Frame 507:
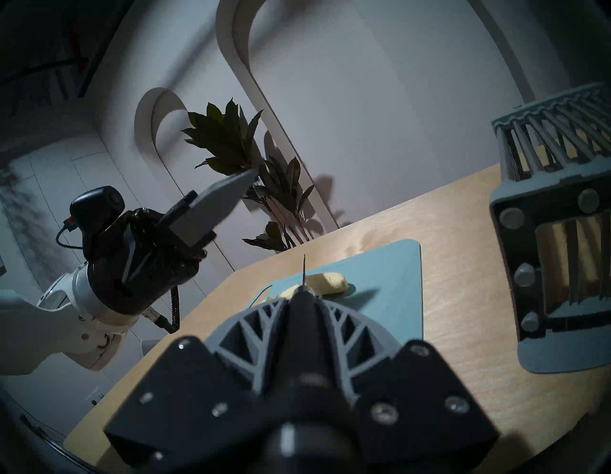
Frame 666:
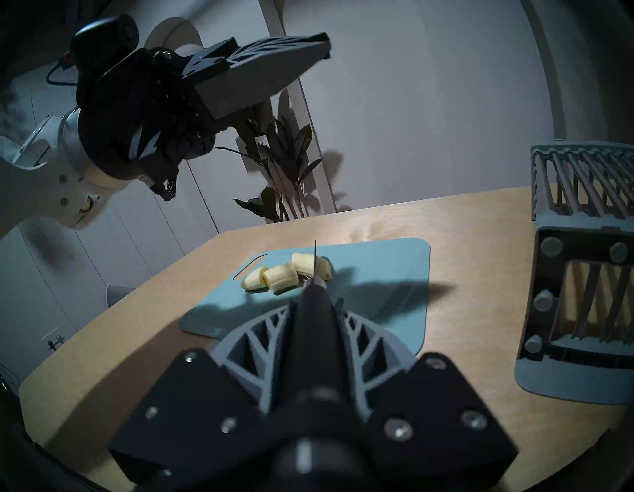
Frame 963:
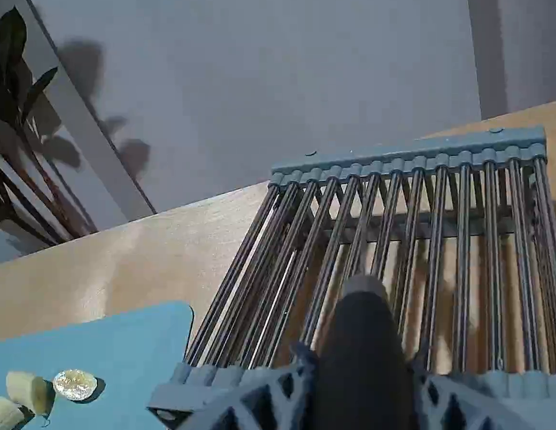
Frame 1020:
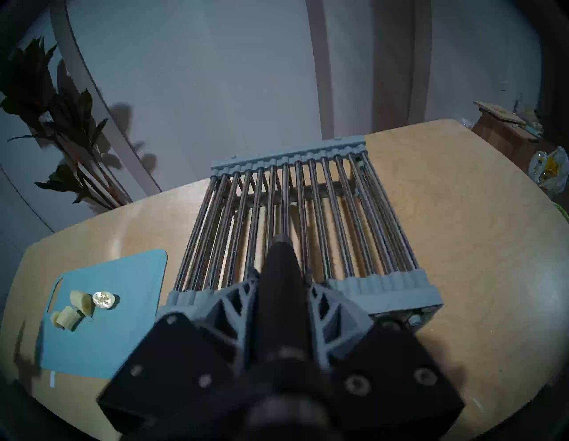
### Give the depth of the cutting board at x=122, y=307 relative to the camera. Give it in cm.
27.5

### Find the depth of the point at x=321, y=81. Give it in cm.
136.2

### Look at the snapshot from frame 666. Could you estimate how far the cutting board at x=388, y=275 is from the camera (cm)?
25.0

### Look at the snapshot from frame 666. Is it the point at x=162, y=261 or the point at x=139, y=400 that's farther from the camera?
point at x=162, y=261

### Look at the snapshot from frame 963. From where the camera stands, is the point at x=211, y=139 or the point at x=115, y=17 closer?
point at x=115, y=17

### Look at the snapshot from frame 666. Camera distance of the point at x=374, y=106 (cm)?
135.2

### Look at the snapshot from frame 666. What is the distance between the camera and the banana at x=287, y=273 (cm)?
26.0

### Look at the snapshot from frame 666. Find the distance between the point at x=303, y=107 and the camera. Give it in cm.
145.9

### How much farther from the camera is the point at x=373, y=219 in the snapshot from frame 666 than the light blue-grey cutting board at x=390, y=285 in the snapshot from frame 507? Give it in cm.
17.8

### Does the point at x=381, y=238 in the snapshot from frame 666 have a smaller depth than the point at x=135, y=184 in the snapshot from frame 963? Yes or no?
Yes

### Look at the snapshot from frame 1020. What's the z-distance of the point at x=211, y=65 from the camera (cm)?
117.6

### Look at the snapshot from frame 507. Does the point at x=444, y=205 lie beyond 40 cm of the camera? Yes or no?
No

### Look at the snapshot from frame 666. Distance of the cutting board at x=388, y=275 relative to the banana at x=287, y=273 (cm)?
10.8

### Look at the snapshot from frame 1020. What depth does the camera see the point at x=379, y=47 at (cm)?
124.2

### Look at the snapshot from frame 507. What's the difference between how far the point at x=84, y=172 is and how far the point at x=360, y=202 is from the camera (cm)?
26.6

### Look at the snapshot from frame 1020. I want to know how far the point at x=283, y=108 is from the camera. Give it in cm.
126.5

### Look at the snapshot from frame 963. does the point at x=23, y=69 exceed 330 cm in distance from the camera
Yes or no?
No

